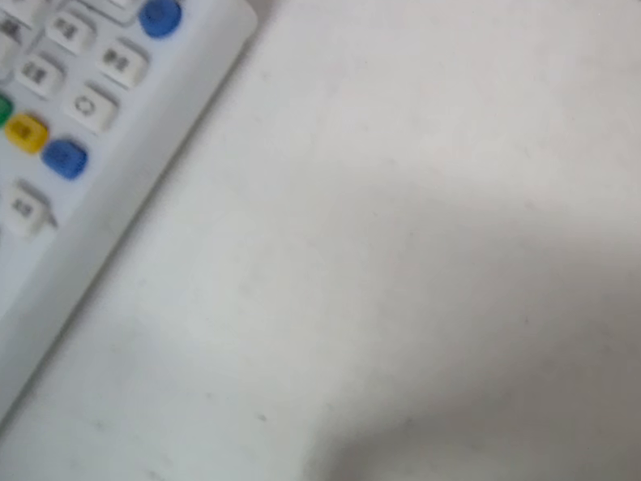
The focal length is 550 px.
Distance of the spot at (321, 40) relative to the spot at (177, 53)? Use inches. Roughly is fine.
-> 1 in
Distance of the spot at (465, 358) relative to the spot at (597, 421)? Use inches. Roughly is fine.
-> 1 in
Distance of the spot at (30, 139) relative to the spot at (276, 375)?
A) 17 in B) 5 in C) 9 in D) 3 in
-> D
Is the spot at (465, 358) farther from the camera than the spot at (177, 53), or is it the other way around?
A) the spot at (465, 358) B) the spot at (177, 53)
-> B
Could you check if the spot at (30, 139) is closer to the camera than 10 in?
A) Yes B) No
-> A
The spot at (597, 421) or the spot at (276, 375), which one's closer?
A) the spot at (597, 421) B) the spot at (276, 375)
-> A
